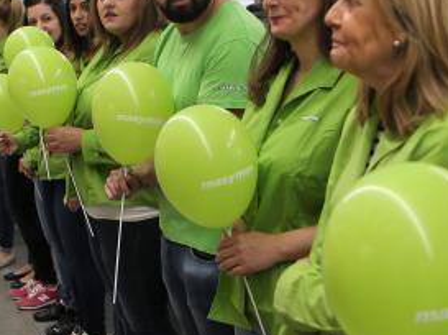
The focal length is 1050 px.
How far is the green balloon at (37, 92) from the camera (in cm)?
377.7
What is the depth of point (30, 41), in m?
4.414
